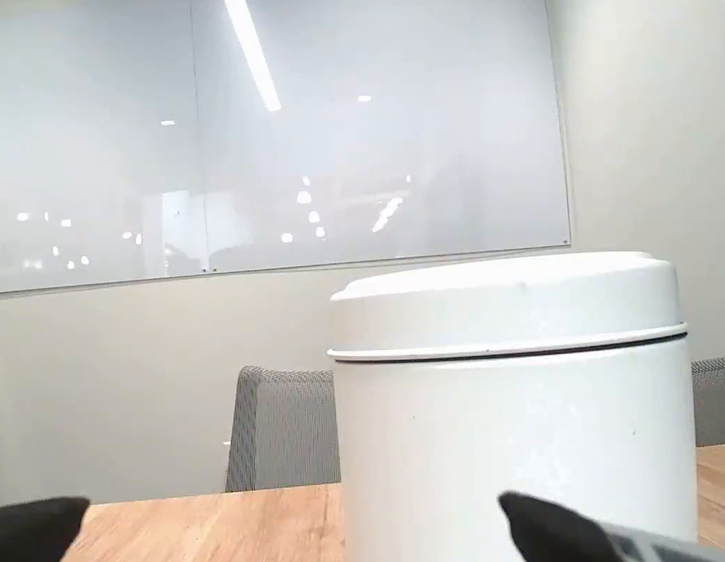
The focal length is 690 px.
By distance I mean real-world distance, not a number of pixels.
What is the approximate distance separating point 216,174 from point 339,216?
0.551m

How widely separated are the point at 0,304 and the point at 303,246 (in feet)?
4.413

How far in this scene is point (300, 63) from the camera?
9.539 ft

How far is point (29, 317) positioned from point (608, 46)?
8.179 ft

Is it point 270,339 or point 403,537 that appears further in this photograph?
point 270,339

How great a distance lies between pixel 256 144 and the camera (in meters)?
2.873

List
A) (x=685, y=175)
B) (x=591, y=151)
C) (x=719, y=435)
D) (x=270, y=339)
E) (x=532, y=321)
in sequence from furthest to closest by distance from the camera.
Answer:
1. (x=270, y=339)
2. (x=591, y=151)
3. (x=685, y=175)
4. (x=719, y=435)
5. (x=532, y=321)

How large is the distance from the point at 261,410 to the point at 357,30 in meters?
2.111

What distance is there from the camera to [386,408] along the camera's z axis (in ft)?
0.932

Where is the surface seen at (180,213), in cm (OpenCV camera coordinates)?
(-75.6, -29.7, 283.8)

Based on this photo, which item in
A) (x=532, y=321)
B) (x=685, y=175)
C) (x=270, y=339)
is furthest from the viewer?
(x=270, y=339)

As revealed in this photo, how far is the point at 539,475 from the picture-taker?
25.8 cm

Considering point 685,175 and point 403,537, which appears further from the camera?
point 685,175

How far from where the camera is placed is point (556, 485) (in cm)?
25.8

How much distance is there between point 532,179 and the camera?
2.898 meters

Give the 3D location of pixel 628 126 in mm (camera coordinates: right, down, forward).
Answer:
(881, -514, 2301)

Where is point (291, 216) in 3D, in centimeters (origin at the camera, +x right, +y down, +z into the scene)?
(-28.6, -27.9, 285.5)

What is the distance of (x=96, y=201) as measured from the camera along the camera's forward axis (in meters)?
2.830

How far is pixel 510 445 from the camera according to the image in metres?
0.260

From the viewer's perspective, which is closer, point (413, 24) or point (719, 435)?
point (719, 435)

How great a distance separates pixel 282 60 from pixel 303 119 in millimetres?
273

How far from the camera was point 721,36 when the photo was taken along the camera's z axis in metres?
1.710

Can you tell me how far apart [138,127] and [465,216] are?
143.1 cm
